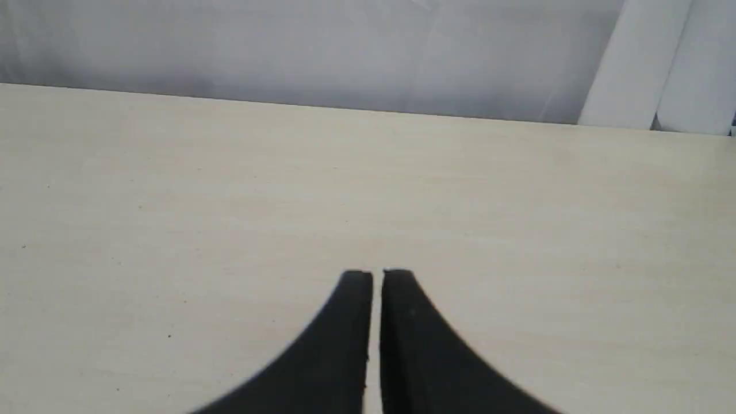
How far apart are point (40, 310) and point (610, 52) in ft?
2.17

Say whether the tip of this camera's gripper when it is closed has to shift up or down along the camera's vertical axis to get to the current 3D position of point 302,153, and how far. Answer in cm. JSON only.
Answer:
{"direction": "up", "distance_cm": 7.1}

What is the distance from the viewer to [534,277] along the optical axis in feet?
1.36

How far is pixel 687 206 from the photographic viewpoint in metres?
0.53

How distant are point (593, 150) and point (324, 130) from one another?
12.93 inches

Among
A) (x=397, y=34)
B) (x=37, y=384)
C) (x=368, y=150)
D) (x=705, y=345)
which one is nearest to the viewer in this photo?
(x=37, y=384)

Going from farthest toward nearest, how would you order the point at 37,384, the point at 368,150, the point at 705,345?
the point at 368,150
the point at 705,345
the point at 37,384

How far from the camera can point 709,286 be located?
423mm

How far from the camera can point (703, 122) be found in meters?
0.68

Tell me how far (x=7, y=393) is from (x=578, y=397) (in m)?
0.34

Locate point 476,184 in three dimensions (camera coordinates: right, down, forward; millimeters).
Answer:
(113, -10, 537)

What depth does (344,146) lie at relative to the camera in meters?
0.59

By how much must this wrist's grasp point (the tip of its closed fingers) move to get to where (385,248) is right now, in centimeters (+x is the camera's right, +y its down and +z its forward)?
(1.2, 1.9, 31.1)

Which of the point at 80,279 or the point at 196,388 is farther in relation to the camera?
the point at 80,279

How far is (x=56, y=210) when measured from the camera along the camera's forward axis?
44.4cm

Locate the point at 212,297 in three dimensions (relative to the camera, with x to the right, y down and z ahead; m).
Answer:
(-0.111, 0.074, 0.369)

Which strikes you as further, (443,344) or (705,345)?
(705,345)

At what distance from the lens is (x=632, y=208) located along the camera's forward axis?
52.0 cm

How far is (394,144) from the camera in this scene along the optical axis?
60.6 cm

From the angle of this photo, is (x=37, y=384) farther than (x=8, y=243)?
No

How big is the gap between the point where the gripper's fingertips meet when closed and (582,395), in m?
0.26

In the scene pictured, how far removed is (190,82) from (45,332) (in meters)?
0.46

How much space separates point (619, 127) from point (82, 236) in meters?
0.65

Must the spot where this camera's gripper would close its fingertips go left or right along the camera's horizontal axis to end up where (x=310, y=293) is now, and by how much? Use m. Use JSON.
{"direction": "left", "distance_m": 0.045}

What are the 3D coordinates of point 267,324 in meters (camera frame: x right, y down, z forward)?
(-0.069, 0.088, 0.351)

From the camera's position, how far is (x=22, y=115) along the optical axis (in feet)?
1.97

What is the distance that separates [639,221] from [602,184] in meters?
0.07
